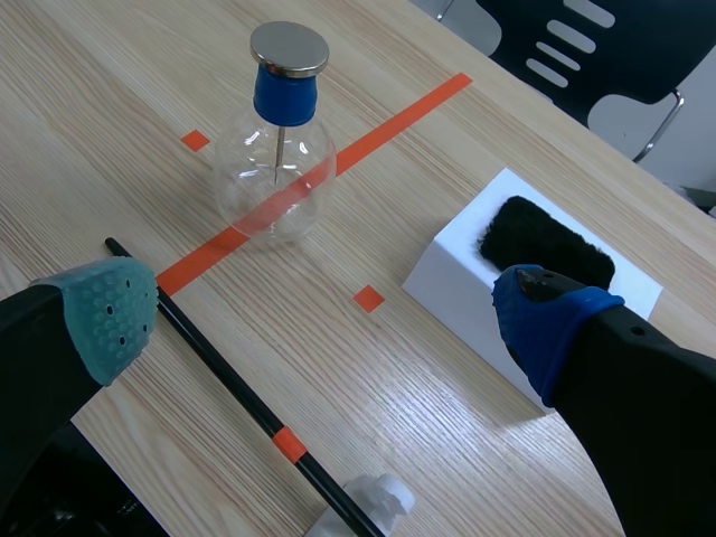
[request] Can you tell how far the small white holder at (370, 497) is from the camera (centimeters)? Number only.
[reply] 26.4
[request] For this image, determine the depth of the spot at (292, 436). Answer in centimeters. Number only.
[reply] 27.1
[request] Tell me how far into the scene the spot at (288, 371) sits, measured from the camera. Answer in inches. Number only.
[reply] 12.5
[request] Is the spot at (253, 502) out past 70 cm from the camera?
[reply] no
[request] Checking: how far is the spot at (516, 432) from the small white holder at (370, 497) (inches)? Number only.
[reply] 5.3
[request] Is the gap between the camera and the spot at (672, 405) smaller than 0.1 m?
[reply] yes
